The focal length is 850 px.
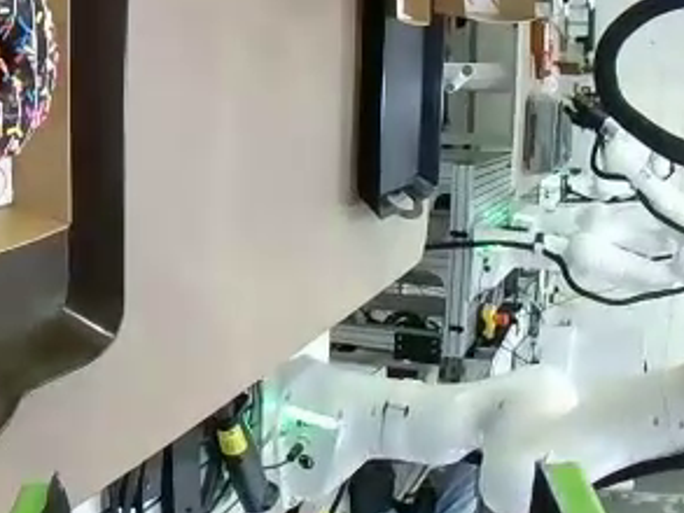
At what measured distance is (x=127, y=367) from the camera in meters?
0.521

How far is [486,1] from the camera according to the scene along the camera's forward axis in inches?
25.38

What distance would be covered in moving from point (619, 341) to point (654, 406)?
200.8 centimetres

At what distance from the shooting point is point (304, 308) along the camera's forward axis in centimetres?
79.7

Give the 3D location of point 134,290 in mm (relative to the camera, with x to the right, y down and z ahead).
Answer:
(-131, 22, 522)

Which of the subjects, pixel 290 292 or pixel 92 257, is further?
pixel 290 292

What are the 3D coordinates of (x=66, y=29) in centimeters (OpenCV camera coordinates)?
(-13.6, -11.2, 39.2)

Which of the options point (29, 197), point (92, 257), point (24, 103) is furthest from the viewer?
point (92, 257)

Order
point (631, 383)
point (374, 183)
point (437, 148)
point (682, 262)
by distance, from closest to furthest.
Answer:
1. point (374, 183)
2. point (631, 383)
3. point (437, 148)
4. point (682, 262)

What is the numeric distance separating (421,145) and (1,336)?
80.3cm

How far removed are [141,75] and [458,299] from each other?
2.206 meters

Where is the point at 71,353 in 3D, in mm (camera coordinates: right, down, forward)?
(-143, 52, 431)

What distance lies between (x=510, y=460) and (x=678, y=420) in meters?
0.220

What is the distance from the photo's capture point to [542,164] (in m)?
2.763

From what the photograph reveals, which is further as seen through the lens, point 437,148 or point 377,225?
point 437,148

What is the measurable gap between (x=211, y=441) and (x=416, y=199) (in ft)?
1.326

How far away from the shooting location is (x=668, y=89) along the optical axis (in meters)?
4.467

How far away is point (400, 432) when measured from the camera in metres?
1.114

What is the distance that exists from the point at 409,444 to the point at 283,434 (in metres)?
0.170

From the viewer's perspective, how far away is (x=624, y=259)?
8.999 feet

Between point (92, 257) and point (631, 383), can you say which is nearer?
point (92, 257)

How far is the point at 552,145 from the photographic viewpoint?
2.804m

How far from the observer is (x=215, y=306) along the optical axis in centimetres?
63.1
